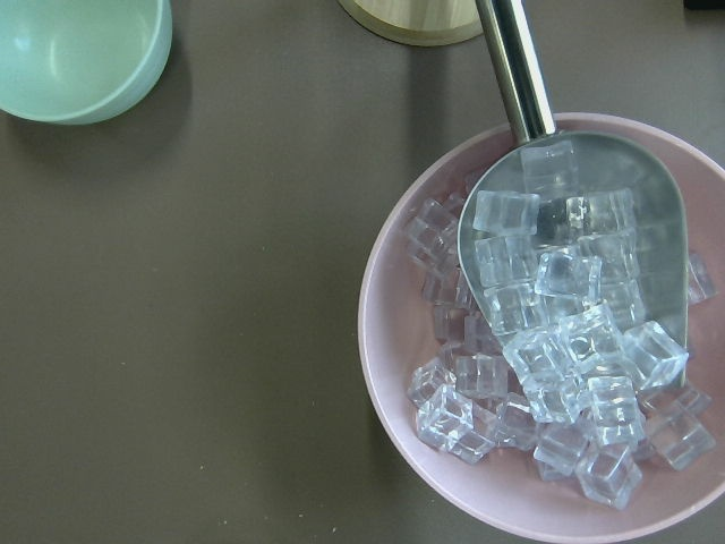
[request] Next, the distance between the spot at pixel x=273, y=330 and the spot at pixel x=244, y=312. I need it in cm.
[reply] That's roughly 2.4cm.
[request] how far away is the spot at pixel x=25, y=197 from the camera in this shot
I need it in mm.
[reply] It's about 371mm away.
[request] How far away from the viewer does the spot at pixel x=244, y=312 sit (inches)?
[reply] Depth: 14.1in.
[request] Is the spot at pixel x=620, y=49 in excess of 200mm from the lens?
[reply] yes
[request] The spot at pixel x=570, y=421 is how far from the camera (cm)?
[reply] Its depth is about 25.4cm.
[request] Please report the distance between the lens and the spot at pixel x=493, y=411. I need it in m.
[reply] It's roughly 0.288m from the lens.
